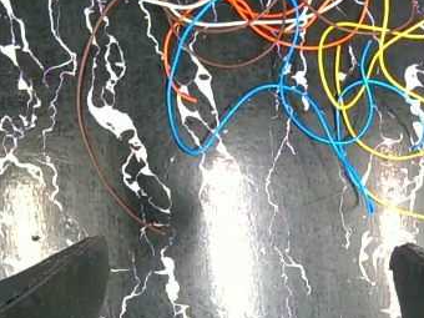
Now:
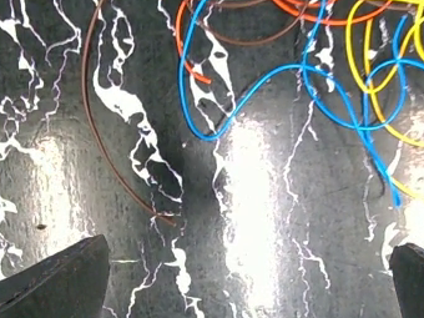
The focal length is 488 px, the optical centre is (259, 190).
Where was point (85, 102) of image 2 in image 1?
[80, 120]
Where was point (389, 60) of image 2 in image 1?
[358, 81]
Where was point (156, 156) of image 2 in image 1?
[146, 170]
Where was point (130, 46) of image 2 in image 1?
[121, 69]
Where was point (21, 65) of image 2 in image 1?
[20, 86]
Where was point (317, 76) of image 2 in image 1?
[293, 96]
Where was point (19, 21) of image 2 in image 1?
[19, 46]
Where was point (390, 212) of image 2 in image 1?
[365, 221]
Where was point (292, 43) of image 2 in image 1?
[270, 66]
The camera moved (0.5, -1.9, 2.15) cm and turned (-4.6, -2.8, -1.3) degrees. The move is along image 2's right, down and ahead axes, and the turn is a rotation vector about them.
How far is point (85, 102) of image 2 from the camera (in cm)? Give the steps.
Match in image 1: (80, 120)
Lens distortion: small
Corrected for the turn = (80, 120) rotated by (4.6, 2.8, 1.3) degrees = (106, 77)
Shift in y = 77 − 102 = -25 px
Pixels from centre = 77 − 190 = -113 px
Depth = (focal length × move down − pixels from centre × move ahead) ÷ shift = (488 × (-1.9) − (-113) × 2.15) ÷ (-25) = (-927.2 − (-242.95)) ÷ (-25) = -684.25 ÷ (-25) = 27.4 cm
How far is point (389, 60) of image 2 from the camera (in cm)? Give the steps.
Match in image 1: (358, 81)
Lens distortion: small
Corrected for the turn = (358, 81) rotated by (4.6, 2.8, 1.3) degrees = (389, 40)
Shift in y = 40 − 60 = -20 px
Pixels from centre = 40 − 190 = -150 px
Depth = (focal length × move down − pixels from centre × move ahead) ÷ shift = (488 × (-1.9) − (-150) × 2.15) ÷ (-20) = (-927.2 − (-322.5)) ÷ (-20) = -604.7 ÷ (-20) = 30.2 cm
